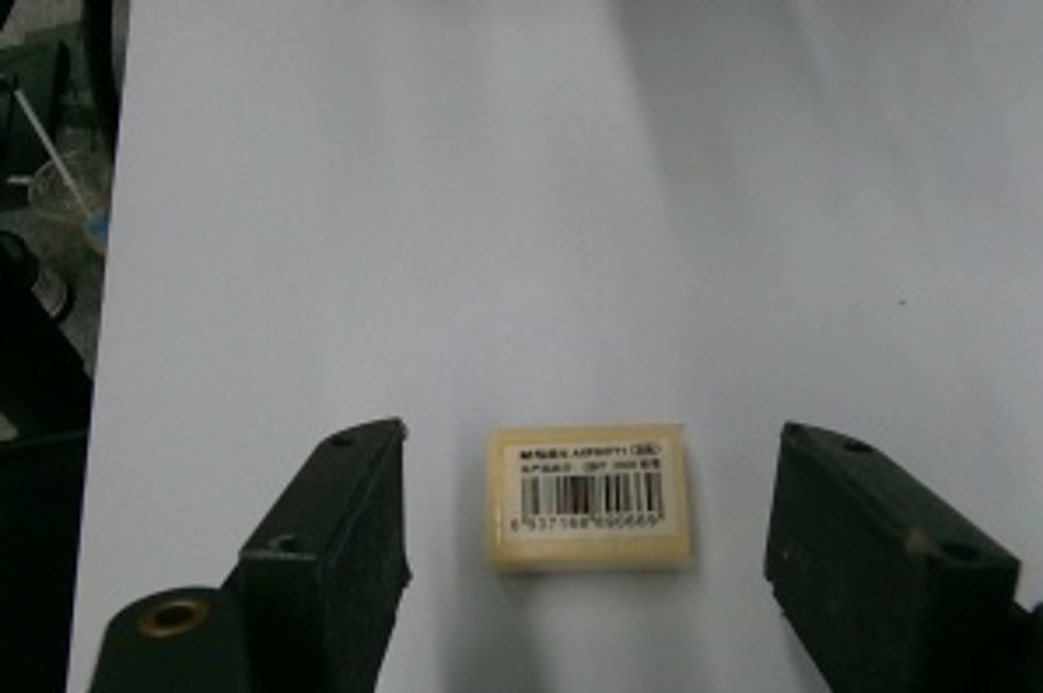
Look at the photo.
Input: Planning a pinch grasp: is the barcoded eraser @ (589, 495) narrower than the 5 cm finger gap?
[A] Yes
[B] No
Output: A
Input: Check the length of the barcoded eraser @ (589, 495).
[A] 8.3 cm
[B] 5.2 cm
[C] 3.2 cm
[D] 13.4 cm
Output: C
